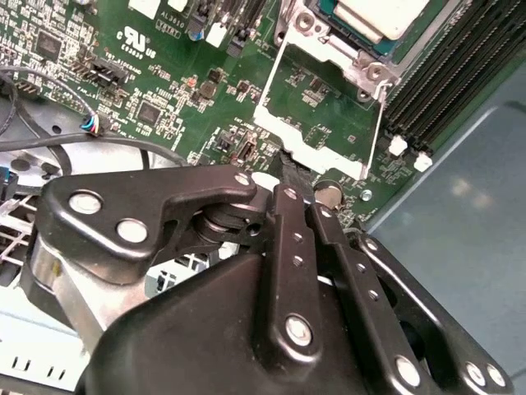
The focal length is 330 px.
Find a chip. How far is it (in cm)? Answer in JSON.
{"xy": [48, 45], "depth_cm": 16.7}
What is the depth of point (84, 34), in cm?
16.5
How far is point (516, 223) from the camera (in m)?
0.16
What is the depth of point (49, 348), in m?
0.17
